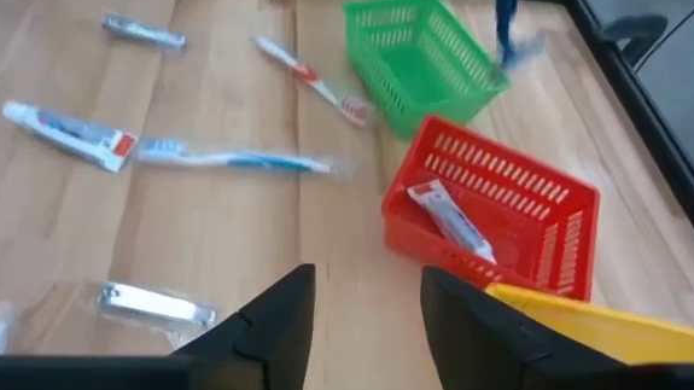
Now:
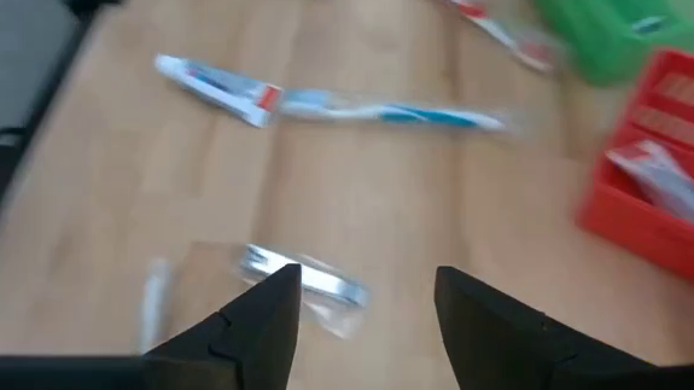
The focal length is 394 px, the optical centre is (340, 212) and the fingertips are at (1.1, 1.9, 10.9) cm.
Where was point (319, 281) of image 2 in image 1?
[175, 310]
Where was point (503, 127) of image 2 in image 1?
[332, 171]
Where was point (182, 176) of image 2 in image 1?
[33, 222]
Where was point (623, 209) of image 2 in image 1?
[406, 232]
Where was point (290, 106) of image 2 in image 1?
[146, 154]
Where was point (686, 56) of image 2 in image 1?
[443, 121]
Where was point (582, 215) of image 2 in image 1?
[387, 238]
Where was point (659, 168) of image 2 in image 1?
[438, 199]
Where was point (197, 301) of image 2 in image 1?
[45, 342]
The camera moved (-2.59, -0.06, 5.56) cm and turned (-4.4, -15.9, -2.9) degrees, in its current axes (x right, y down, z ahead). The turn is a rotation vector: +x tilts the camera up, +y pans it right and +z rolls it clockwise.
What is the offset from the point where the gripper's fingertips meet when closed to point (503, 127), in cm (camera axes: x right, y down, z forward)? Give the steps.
In image 1: (332, 171)
Lens distortion: small
Corrected for the turn = (332, 171) rotated by (4.4, 15.9, 2.9) degrees = (447, 140)
Shift in x = 447 - 503 = -56 px
Pixels from centre = 447 - 340 = 107 px
Depth = (focal length * move right - pixels from centre * move ahead) / shift = (394 * (-2.59) - 107 * 5.56) / (-56) = (-1020.46 - 594.92) / (-56) = -1615.38 / (-56) = 28.8 cm
Right of the camera: about 12.1 cm
Down from the camera: about -6.3 cm
Offset = (right, down, depth) - fingertips = (12.1, -6.3, 28.8) - (1.1, 1.9, 10.9) = (11.0, -8.2, 17.9) cm
Between the fingers? no
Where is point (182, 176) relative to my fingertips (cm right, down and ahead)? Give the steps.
In image 1: (33, 222)
Lens distortion: small
Corrected for the turn = (33, 222) rotated by (4.4, 15.9, 2.9) degrees = (181, 182)
Shift in y = 182 - 176 = 6 px, too small to triangulate
Depth: about 28.6 cm
Right of the camera = (x - centre x) * depth / focal length = (182 - 340) * 28.6 / 394 = -11.5 cm
Down from the camera = (y - centre y) * depth / focal length = (176 - 212) * 28.6 / 394 = -2.6 cm
Offset = (right, down, depth) - fingertips = (-11.5, -2.6, 28.6) - (1.1, 1.9, 10.9) = (-12.6, -4.5, 17.7) cm
Between the fingers? no
